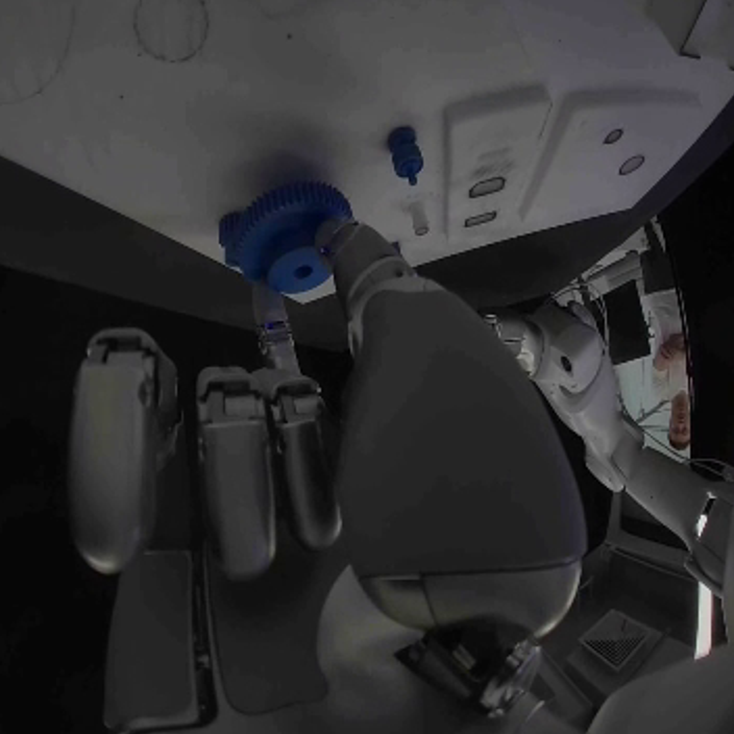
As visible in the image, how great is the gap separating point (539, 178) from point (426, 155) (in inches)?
3.48

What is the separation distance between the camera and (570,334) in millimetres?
300

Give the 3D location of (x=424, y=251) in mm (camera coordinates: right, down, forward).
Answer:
(53, -83, 243)

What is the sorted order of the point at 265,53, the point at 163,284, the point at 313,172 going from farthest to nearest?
the point at 163,284
the point at 313,172
the point at 265,53

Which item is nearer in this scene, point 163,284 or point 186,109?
point 186,109

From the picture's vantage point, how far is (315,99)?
0.087 metres

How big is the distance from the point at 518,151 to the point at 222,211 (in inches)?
6.53

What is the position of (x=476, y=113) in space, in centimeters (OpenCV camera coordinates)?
(5.1, -8.9, 10.0)

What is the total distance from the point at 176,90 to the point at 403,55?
82 millimetres

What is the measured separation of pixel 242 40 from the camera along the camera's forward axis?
57 millimetres

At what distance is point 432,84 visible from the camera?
0.293ft

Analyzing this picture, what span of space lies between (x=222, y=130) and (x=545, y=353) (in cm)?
37.8

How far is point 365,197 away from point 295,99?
76mm

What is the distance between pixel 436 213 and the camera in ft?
0.613

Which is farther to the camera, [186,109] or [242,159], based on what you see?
[242,159]

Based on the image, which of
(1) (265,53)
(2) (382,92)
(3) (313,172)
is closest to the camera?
(1) (265,53)

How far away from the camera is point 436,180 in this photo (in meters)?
0.150

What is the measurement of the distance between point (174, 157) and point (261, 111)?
0.043m

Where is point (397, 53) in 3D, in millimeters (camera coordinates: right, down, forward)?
(13, -89, 75)

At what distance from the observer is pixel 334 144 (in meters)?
0.113

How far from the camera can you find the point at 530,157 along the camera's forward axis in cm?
12.9

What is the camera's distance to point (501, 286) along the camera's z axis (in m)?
0.426
